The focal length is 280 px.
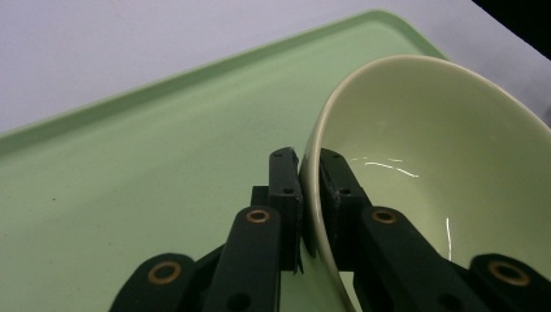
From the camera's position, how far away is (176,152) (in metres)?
0.158

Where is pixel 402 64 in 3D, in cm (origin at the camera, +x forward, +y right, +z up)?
(11.9, 5.4, 3.9)

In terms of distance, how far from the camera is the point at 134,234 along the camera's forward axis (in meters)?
0.132

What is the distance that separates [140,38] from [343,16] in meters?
0.191

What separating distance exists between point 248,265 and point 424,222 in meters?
0.141

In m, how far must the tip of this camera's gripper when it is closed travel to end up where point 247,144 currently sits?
0.067

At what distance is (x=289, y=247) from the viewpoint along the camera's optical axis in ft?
0.249

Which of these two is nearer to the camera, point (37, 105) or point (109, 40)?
point (37, 105)

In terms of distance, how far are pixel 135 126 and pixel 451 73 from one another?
0.161 m

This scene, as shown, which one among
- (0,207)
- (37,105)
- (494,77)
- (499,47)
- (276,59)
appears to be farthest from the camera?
(499,47)

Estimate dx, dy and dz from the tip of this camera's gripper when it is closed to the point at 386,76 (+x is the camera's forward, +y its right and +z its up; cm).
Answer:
(0.8, 3.8, 4.2)

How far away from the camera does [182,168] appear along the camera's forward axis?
6.07 inches

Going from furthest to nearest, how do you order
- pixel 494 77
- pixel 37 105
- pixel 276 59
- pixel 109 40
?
pixel 494 77, pixel 276 59, pixel 109 40, pixel 37 105

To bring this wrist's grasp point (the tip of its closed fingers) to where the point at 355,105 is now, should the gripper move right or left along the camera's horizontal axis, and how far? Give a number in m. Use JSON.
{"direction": "right", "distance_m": 0.027}

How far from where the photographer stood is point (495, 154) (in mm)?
135

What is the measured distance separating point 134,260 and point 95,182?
0.144 feet

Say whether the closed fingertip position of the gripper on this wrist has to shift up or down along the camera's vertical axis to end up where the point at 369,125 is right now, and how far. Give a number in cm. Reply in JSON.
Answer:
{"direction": "up", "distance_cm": 2.4}

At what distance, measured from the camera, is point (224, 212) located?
14.9 cm

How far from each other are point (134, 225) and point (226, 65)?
116 millimetres

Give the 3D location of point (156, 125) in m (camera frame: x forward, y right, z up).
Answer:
(0.162, -0.069, 0.018)

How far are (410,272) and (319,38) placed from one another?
227mm

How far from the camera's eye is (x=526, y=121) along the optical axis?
0.118 metres

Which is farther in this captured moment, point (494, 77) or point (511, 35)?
point (511, 35)

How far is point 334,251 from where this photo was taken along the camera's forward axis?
0.076m

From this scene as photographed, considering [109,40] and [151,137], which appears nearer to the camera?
[151,137]

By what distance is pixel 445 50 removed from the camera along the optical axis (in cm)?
30.1

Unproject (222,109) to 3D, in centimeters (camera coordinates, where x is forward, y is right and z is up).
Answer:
(18.1, -3.4, 3.0)
